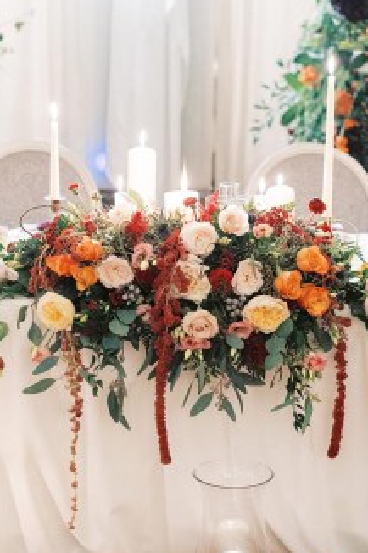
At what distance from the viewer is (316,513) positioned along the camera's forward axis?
2775 millimetres

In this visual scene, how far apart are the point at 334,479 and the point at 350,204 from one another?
52.3 inches

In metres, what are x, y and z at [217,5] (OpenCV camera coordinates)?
(0.14, -1.14, 5.20)

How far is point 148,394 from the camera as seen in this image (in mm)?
2691

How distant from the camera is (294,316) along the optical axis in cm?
257

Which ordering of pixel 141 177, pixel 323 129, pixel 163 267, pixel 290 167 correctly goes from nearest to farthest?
pixel 163 267 < pixel 141 177 < pixel 290 167 < pixel 323 129

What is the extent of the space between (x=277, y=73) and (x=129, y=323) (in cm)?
296

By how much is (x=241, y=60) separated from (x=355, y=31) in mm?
577

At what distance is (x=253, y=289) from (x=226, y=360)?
169 mm

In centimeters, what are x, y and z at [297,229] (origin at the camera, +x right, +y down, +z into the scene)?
(24, -10, 262)

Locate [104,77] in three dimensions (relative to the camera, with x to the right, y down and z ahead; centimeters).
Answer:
(-34, -85, 530)

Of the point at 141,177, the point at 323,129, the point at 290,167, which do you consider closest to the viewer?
the point at 141,177

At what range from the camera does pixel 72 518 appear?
2.70m

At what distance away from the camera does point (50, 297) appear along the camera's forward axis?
2.50m

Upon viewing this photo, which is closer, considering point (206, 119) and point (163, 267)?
point (163, 267)

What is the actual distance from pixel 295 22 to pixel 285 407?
288 centimetres

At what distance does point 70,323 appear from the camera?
251 cm

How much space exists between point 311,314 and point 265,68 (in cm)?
287

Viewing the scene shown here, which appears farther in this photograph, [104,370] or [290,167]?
[290,167]

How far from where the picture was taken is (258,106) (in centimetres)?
520

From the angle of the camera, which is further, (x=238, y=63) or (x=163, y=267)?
(x=238, y=63)

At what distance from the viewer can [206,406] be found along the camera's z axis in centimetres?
260

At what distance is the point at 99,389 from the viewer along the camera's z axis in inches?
105
